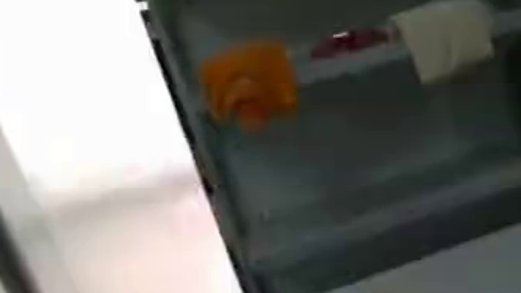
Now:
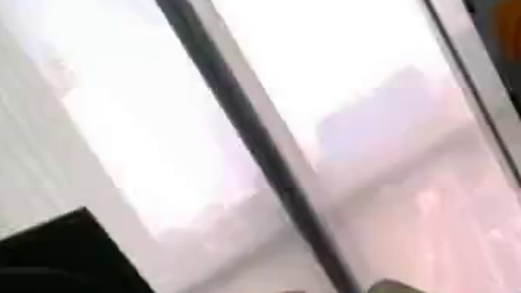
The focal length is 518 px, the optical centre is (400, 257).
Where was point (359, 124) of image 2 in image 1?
[79, 136]
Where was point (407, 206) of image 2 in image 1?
[123, 235]
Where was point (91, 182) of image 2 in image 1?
out of view
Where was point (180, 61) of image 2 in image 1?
out of view
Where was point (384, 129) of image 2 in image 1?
[109, 148]
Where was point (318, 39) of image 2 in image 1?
[43, 31]
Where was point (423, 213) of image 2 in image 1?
[141, 246]
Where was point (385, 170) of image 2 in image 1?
[103, 191]
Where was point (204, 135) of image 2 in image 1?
out of view
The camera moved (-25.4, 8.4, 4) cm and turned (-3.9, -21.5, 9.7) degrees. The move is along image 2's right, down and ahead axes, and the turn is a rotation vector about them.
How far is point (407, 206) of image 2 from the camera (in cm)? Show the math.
In image 1: (123, 235)
Lens distortion: small
Corrected for the turn = (123, 235) rotated by (3.9, 21.5, -9.7) degrees = (336, 230)
Shift in x = 336 − 407 = -71 px
Pixels from centre = 336 − 400 = -64 px
Depth = (focal length × move right − pixels from centre × move ahead) / shift = (518 × (-25.4) − (-64) × 4) / (-71) = (-13157.2 − (-256)) / (-71) = -12901.2 / (-71) = 181.7 cm
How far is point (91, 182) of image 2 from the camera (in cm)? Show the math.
In image 1: out of view, so can't triangulate
Estimated depth ≈ 183.7 cm
